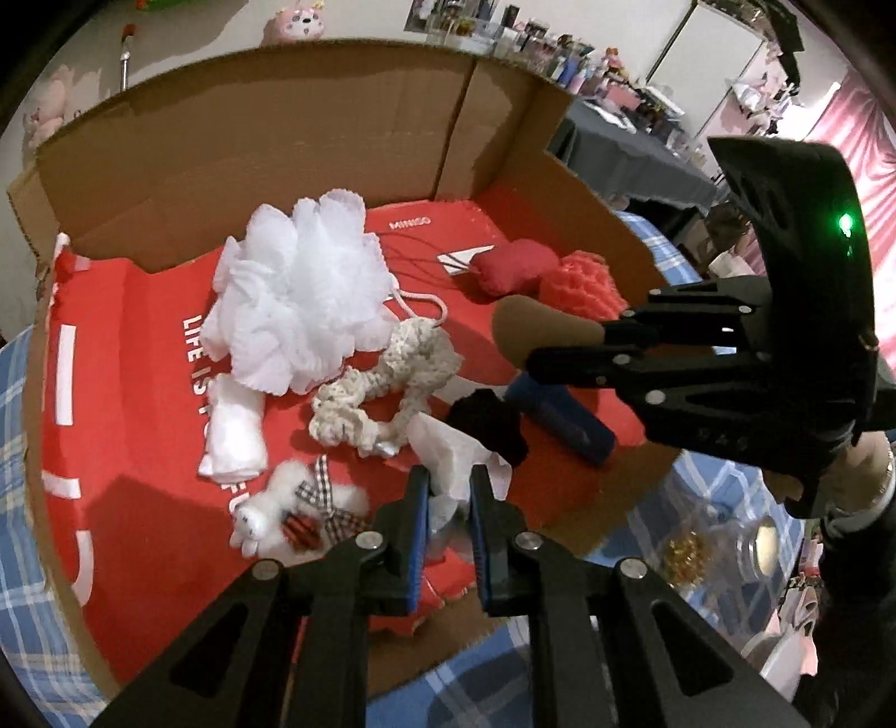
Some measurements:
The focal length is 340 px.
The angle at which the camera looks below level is 56°.
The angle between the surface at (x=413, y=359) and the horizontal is 25°.
